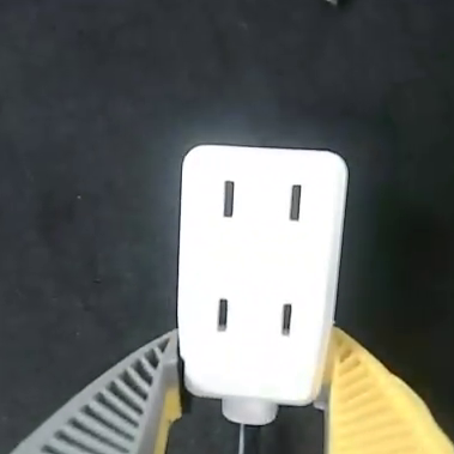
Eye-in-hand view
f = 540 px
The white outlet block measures 30 millimetres across.
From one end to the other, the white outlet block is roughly 49 millimetres.
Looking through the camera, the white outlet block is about 103 millimetres away.
